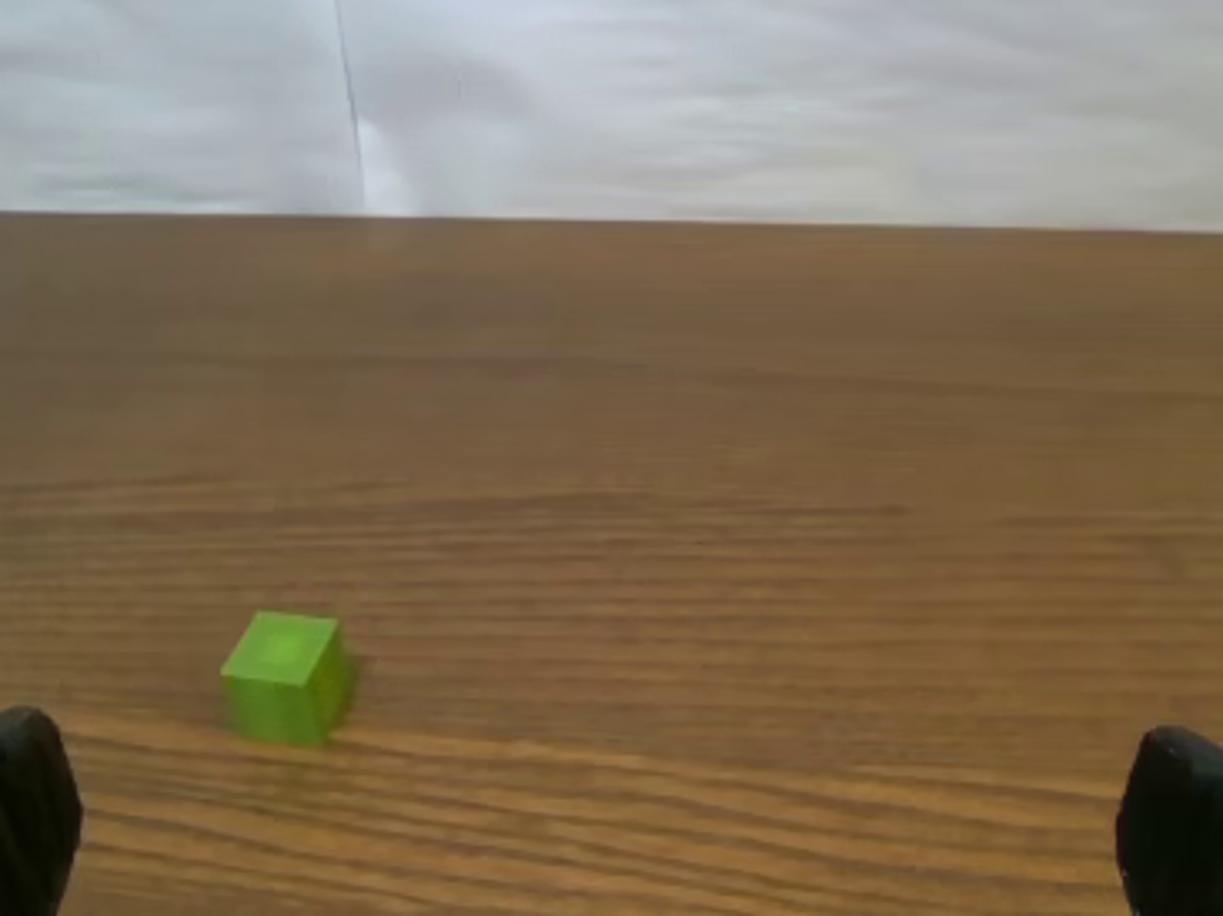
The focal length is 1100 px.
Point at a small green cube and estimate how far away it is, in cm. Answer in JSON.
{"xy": [285, 666], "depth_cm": 31.6}
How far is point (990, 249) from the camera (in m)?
0.594
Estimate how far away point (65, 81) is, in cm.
63.8
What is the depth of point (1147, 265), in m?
0.572
